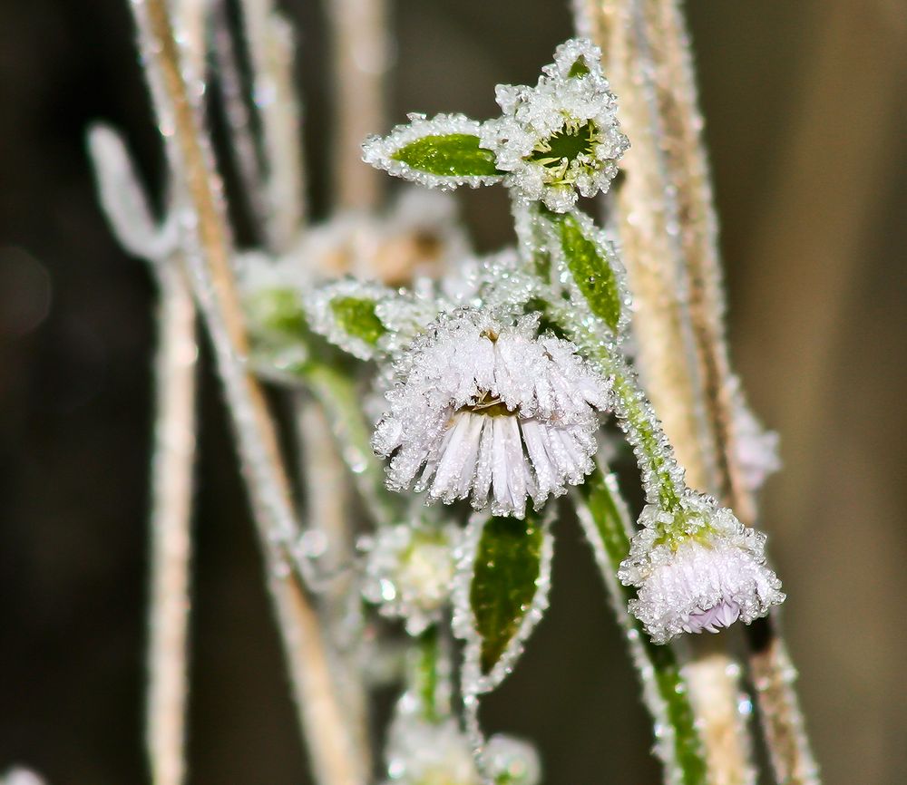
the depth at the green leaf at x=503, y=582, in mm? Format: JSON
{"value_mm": 120}
